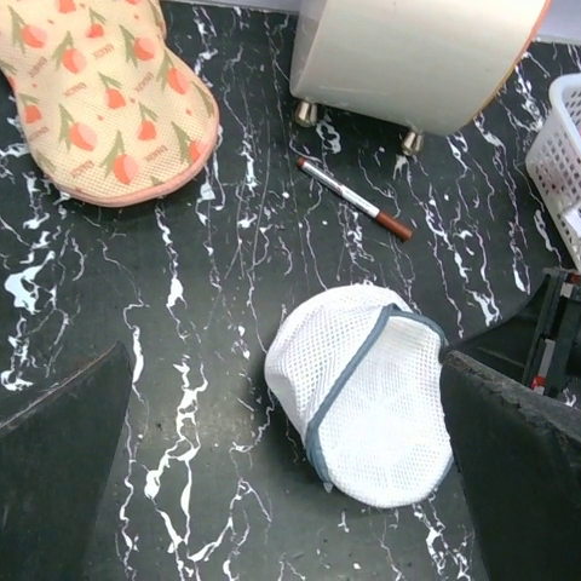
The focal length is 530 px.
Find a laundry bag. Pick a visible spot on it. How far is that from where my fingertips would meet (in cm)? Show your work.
Where the fingertips would meet: pixel (282, 361), depth ~ 14.9 cm
Laundry bag: pixel (350, 368), depth ~ 36.9 cm
Forward = object depth - fingertip depth = 36.9 - 14.9 = 22.0 cm
Right of the fingertips ~ 4.5 cm
Down from the fingertips ~ 3.3 cm
Total distance = sqrt(forward**2 + right**2 + down**2) = sqrt(22.0**2 + 4.5**2 + 3.3**2) = 22.7 cm
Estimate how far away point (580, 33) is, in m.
0.758
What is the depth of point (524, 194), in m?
0.621
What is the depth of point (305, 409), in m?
0.375
